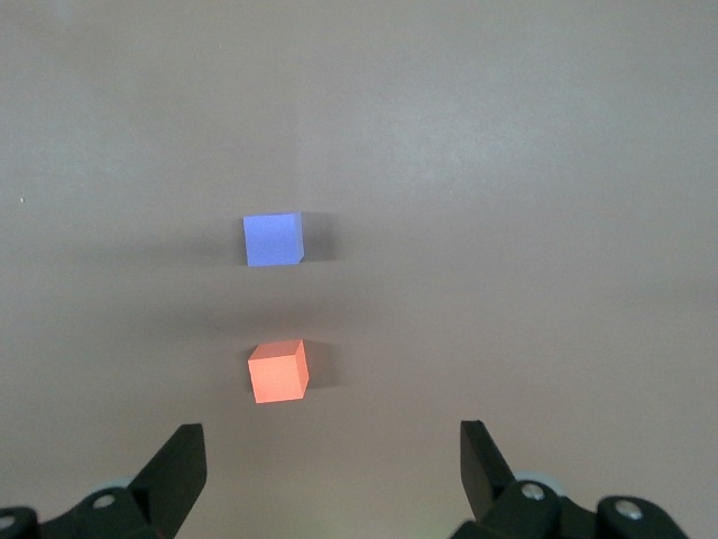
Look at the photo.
If this photo were turned upside down, which would then appear higher in it: the orange block seen at column 277, row 364 or the blue block seen at column 273, row 236? the orange block
A curtain is lowered over the photo from its top edge. Which of the blue block seen at column 273, row 236 or the orange block seen at column 277, row 364 gets covered first? the blue block
Suppose the blue block seen at column 273, row 236 was the goal and the gripper had been traveling to the left as the camera sees it. Has it stopped short or overshot? stopped short
